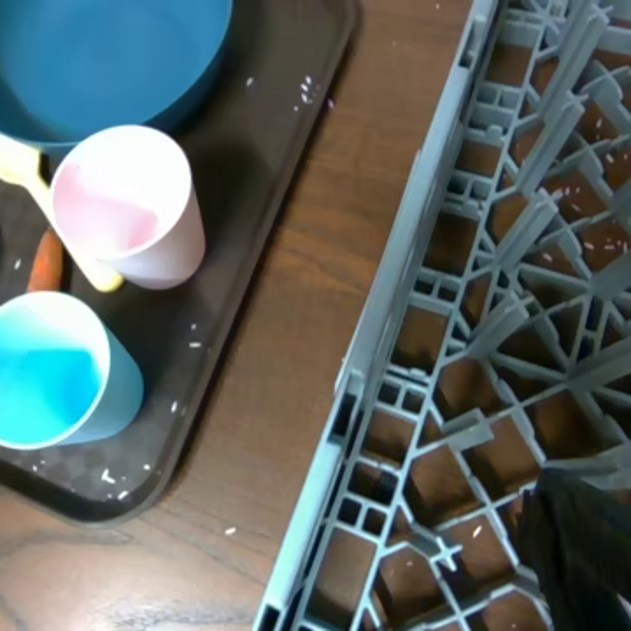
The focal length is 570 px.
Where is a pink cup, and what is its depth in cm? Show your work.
Pixel: (121, 190)
Endpoints: (111, 127), (140, 284)
Apparent span = sqrt((140 - 111)^2 + (284 - 127)^2) = 160 px
Physical span ≈ 8.7 cm
Depth = focal length * physical span / apparent span = 570 * 8.7 / 160 = 31.0 cm
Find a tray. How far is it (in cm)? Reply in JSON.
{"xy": [99, 481], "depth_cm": 33.7}
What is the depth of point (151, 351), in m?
0.355
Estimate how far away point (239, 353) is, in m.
0.350
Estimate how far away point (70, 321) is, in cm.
30.0
